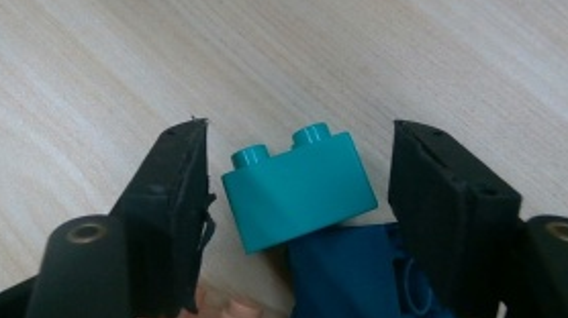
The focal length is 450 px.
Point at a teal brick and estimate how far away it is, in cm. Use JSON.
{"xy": [299, 186], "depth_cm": 10.1}
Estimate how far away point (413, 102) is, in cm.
13.5
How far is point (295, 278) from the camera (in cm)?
11.4
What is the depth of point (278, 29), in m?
0.142
